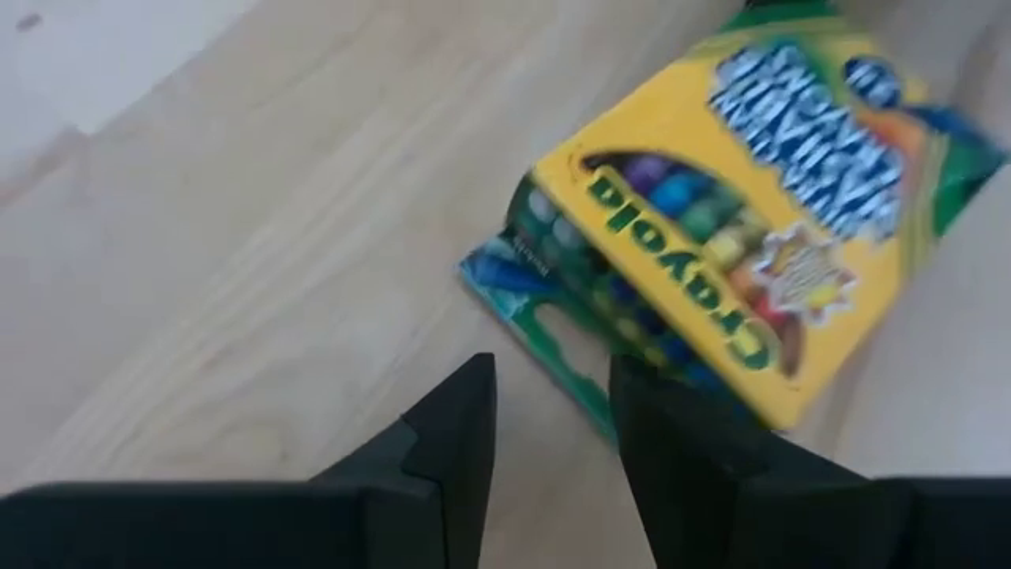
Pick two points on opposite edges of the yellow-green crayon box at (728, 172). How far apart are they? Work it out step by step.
Physical span ≈ 7.3 cm
Edge pixels: (634, 92), (887, 307)
Span in the image = √((887 - 634)² + (307 - 92)²) = 332 px
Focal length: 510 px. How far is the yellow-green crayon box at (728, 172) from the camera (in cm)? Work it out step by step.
Depth = focal length × physical span / span in the image = 510 × 7.3 / 332 = 11.2 cm
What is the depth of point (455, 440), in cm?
6.8
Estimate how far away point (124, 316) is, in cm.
11.7
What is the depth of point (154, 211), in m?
0.125
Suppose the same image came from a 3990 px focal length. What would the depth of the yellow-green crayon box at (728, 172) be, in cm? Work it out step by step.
Depth = focal length × physical span / span in the image = 3990 × 7.3 / 332 = 87.7 cm
